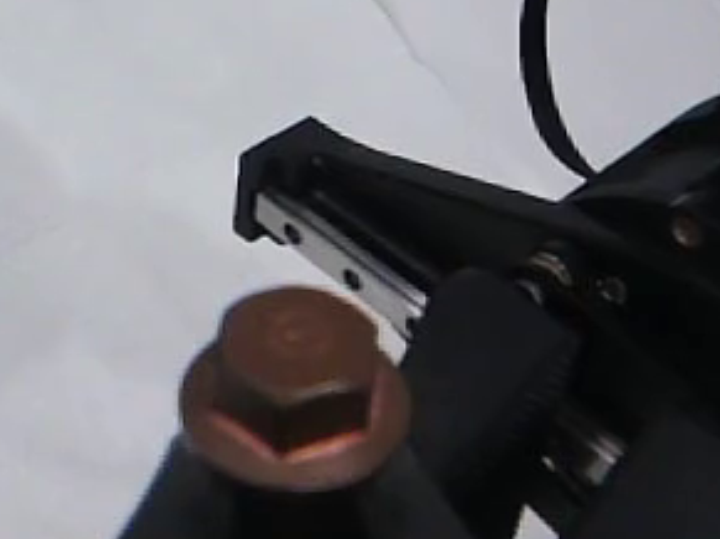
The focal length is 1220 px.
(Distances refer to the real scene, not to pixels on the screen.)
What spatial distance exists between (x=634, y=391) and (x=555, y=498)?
0.021 m

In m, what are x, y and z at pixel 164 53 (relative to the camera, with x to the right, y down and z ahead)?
(-0.104, -0.116, 0.642)

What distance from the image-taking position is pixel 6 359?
471mm

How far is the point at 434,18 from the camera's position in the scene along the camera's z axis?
2.776 ft

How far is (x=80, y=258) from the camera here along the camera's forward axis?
0.524 m

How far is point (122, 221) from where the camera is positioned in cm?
55.3

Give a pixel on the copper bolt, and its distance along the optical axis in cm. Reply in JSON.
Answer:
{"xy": [293, 394], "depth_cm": 10.1}

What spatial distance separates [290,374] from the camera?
0.335 ft

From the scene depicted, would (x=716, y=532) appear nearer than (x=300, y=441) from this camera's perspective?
No

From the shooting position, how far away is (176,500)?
0.101m

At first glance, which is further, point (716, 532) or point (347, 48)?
point (347, 48)

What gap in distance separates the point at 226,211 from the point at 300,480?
51.1cm

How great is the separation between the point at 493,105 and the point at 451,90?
0.104 ft

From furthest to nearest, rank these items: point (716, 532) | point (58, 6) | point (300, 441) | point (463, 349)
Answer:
point (58, 6) > point (463, 349) > point (716, 532) > point (300, 441)

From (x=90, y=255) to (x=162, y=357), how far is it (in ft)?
0.180

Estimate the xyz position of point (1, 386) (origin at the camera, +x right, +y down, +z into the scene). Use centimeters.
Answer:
(-13.7, 4.5, 46.3)

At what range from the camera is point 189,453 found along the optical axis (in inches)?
4.34

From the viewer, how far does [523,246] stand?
0.675ft
